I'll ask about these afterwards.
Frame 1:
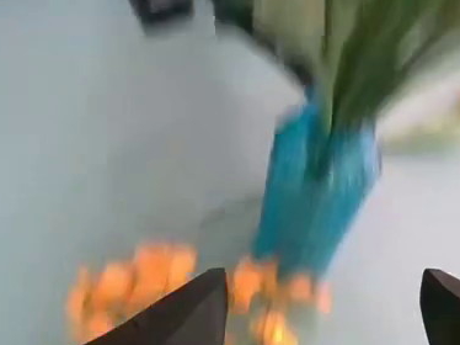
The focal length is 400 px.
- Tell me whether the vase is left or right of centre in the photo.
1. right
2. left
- 1.
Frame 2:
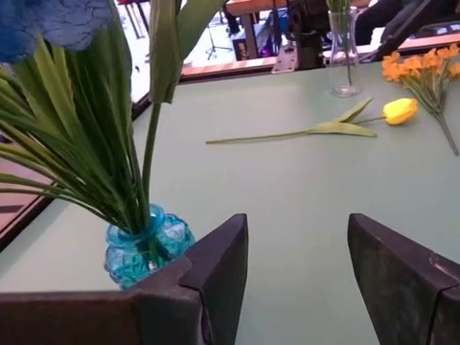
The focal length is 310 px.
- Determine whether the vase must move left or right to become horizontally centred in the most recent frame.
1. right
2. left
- 1.
